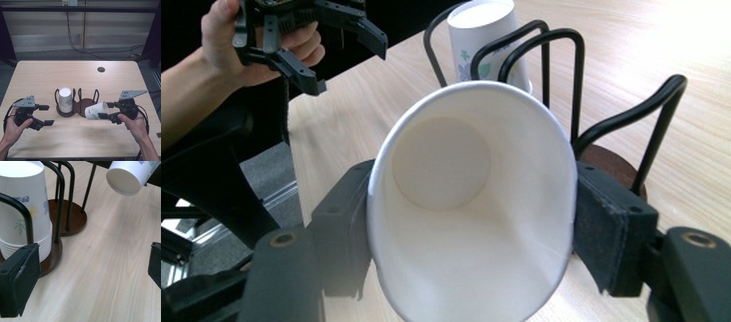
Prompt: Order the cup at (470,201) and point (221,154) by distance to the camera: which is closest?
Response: The cup at (470,201) is the nearer one.

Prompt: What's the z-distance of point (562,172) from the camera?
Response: Around 3.5 inches.

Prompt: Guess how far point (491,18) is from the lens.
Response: It's about 8.5 inches away.

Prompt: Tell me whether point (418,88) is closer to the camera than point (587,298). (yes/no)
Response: No.

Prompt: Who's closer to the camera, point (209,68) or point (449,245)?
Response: Should be point (449,245).

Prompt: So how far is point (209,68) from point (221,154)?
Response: roughly 6.2 inches

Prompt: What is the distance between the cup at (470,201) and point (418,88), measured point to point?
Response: That's roughly 12.7 inches.

